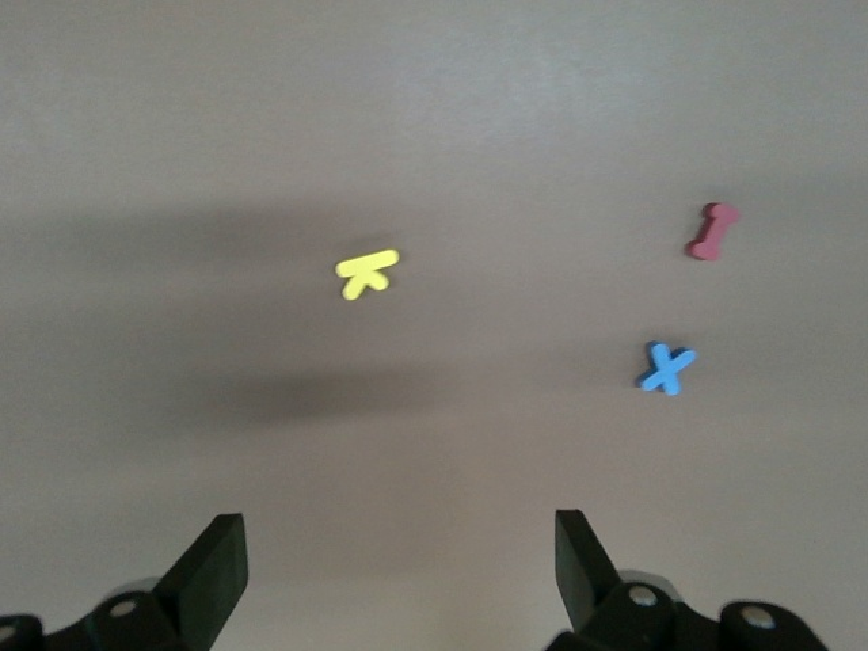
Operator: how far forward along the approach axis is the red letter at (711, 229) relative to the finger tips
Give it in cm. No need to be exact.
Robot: 15 centimetres
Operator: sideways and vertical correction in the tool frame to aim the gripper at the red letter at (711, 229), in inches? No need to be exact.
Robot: 7 inches to the right, 4 inches up
